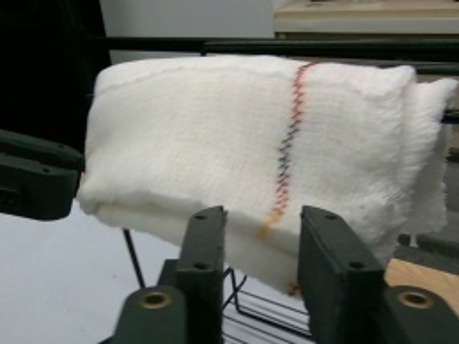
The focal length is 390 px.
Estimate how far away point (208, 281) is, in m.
0.073
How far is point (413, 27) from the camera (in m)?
1.107
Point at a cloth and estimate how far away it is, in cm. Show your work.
Position in the image: (257, 135)
Endpoints: (258, 277), (273, 58)
Size in pixels = sqrt((273 - 258)^2 + (277 - 58)^2) = 220 px
True size: about 8.5 cm
Depth = focal length * true size / size in pixels = 390 * 8.5 / 220 = 15.1 cm
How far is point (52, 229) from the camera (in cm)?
56.6
